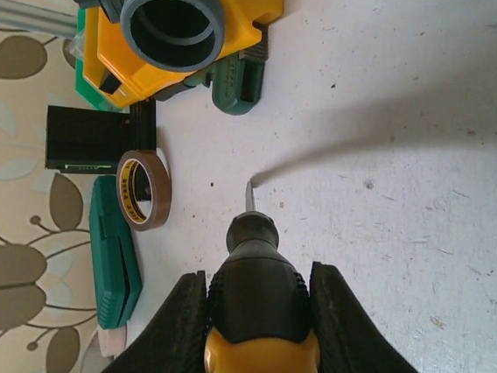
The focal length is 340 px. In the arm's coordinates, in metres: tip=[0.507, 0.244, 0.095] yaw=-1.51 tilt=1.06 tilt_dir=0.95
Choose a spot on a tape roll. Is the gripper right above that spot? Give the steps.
Tape roll: at (147, 160)
Where the gripper would land: (254, 285)
Gap right in the picture ~ -0.305 m
Gap up in the picture ~ 0.077 m
Picture right, in the arm's axes = (cos(yaw), sin(yaw)) = (cos(-1.51), sin(-1.51)) = (0.061, -0.998)
Picture up, in the arm's axes = (-sin(yaw), cos(yaw)) = (0.998, 0.061)
Move = gap right * picture right + gap up * picture up = -0.305 * (0.061, -0.998) + 0.077 * (0.998, 0.061) = (0.058, 0.309) m
Target = tip + move = (0.507, 0.244) + (0.058, 0.309) = (0.565, 0.553) m
Length of the move = sqrt(0.058**2 + 0.309**2) = 0.314 m
Lined up (within 0.02 m)? 0.314 >= 0.02, so no
